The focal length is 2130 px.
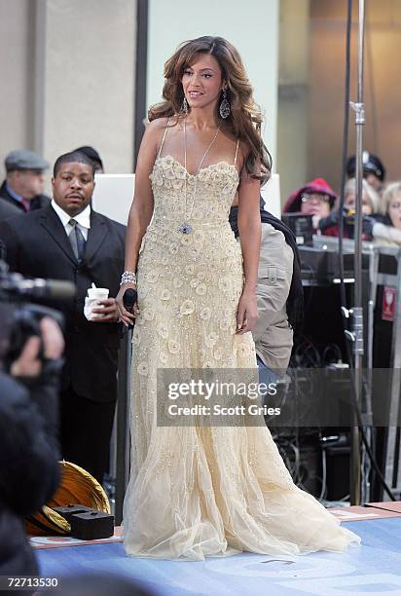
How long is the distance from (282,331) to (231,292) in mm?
1426

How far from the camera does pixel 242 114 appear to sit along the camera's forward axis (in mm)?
7766

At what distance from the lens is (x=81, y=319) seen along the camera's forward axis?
9.27 meters

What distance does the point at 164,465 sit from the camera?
7.63 meters

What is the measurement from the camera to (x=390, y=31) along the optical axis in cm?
2166

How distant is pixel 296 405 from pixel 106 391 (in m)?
2.17

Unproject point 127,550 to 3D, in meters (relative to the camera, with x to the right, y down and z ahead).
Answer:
(-0.26, 0.90, 7.58)

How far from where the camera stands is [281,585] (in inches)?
274

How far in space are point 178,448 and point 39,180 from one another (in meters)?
5.95

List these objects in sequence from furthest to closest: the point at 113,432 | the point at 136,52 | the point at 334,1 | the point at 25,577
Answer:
the point at 334,1 > the point at 136,52 > the point at 113,432 > the point at 25,577

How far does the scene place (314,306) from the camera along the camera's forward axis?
1184cm

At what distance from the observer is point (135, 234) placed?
25.9 feet

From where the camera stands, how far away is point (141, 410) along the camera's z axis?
25.5 feet

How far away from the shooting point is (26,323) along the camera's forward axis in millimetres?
3649

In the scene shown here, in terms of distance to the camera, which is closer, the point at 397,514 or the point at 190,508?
the point at 190,508

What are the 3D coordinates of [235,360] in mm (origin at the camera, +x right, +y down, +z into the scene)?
(129, 234, 7934)

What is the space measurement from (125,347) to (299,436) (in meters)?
1.84

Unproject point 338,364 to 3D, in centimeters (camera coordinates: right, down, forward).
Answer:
(75, 36, 1166)

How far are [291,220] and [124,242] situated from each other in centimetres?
270

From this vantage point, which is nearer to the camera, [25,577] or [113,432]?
[25,577]

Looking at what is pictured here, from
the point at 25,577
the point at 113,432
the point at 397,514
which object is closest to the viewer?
the point at 25,577

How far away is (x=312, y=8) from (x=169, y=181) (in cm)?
1321
